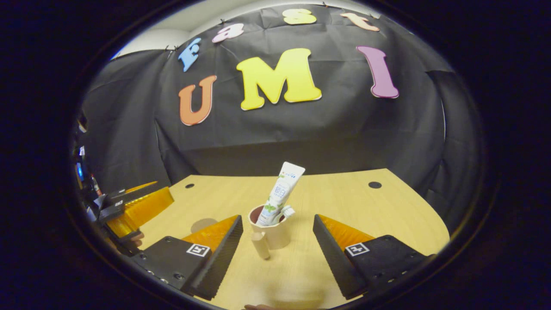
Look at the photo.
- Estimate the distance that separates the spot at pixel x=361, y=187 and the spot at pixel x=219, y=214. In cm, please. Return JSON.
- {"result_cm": 46.6}
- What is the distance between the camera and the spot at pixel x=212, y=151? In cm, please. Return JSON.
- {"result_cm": 66.0}
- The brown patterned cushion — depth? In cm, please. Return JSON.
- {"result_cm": null}
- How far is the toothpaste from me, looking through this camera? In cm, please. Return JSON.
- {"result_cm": 23.2}
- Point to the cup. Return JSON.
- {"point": [275, 234]}
